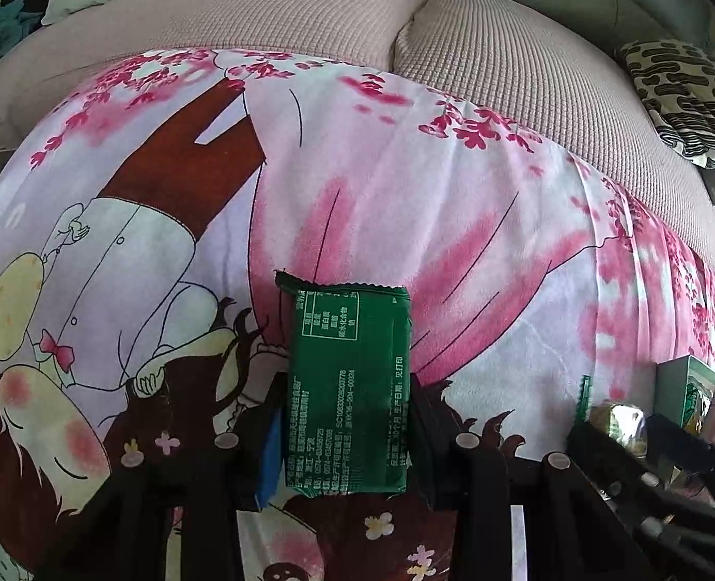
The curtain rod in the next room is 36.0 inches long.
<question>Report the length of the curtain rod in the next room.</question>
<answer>The curtain rod in the next room is 36.0 inches long.</answer>
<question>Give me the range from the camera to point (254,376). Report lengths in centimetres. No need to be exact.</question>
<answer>About 11 cm</answer>
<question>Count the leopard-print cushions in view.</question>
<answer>One</answer>
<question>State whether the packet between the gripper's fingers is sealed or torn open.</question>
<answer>The packet looks sealed.</answer>
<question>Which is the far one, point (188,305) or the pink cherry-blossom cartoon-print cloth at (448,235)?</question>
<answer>The pink cherry-blossom cartoon-print cloth at (448,235)</answer>
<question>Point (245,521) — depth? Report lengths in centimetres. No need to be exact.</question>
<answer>About 10 cm</answer>
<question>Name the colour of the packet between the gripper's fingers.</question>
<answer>Dark green</answer>
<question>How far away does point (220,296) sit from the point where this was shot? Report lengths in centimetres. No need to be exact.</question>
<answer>About 12 cm</answer>
